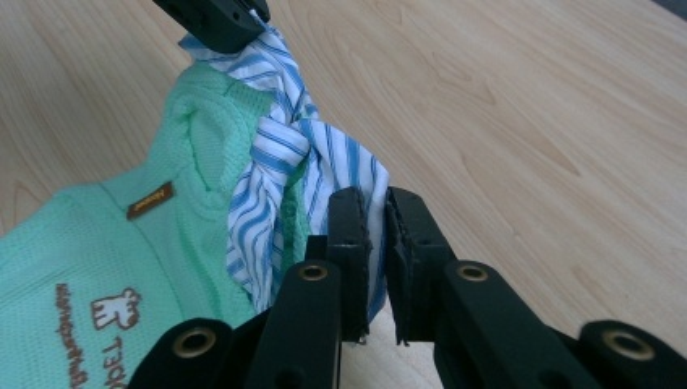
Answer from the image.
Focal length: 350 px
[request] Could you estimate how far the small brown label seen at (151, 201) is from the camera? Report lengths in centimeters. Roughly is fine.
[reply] It's 21 cm away.
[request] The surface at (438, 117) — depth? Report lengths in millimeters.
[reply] I'd estimate 240 mm.
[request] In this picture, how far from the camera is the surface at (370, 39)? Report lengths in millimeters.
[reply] The camera is 270 mm from the surface at (370, 39).
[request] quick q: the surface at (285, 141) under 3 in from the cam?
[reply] no
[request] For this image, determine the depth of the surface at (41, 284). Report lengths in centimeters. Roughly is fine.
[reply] It's roughly 19 cm from the lens.
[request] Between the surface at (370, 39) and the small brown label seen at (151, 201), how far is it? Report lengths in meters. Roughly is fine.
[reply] About 0.19 m apart.
